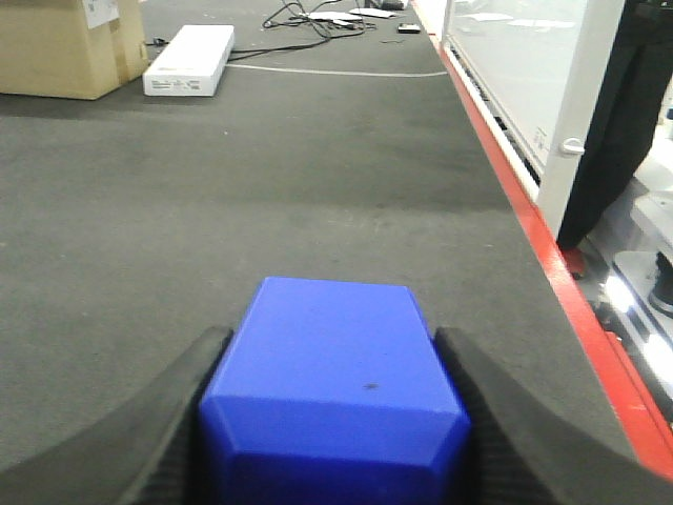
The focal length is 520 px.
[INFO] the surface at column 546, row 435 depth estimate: 7.8cm
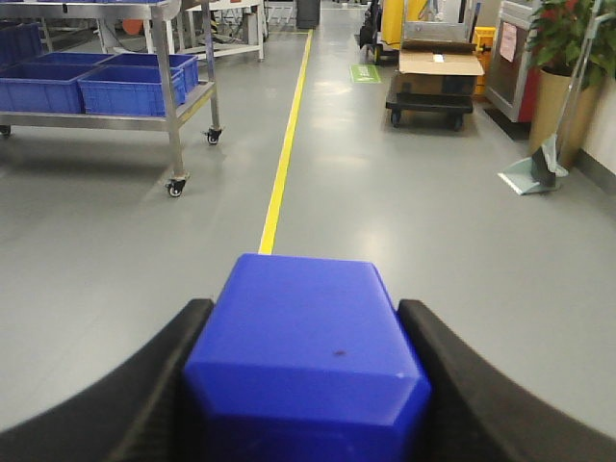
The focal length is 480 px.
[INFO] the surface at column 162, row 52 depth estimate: 203.9cm
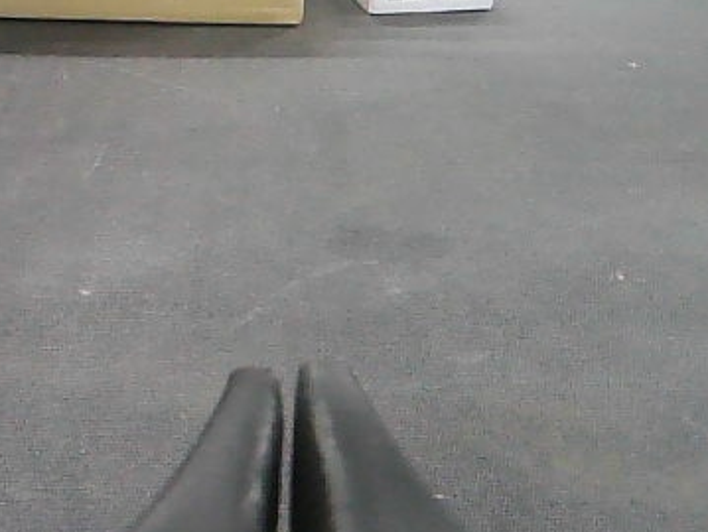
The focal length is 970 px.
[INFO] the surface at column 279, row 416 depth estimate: 10.3cm
